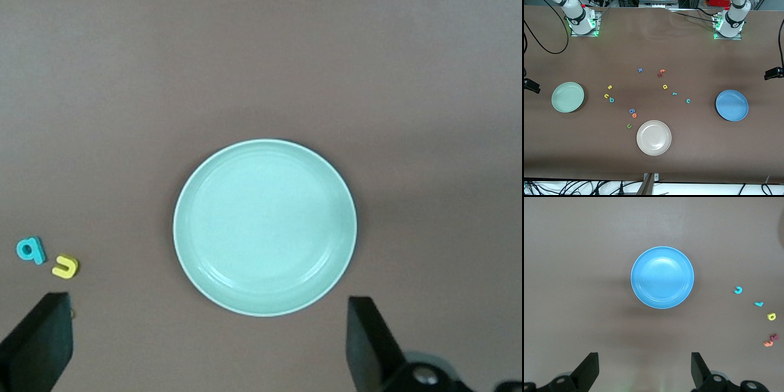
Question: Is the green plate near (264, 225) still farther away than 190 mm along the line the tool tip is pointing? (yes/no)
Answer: Yes.

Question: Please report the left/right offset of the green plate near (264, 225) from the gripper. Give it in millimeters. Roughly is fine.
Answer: 36 mm to the right.

